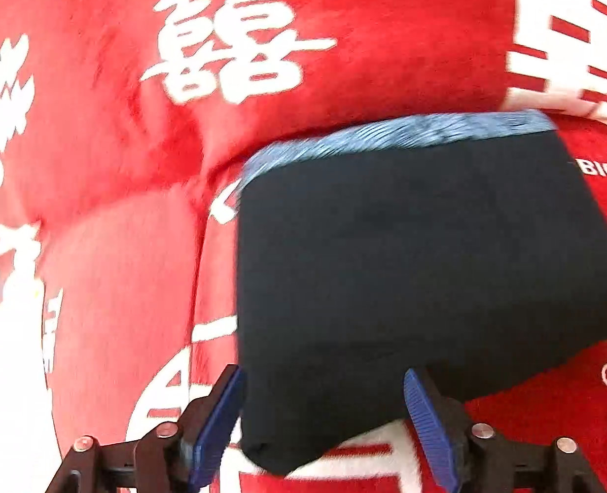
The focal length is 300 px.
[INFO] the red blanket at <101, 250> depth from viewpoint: 320 mm.
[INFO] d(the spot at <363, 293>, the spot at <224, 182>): 216 mm.
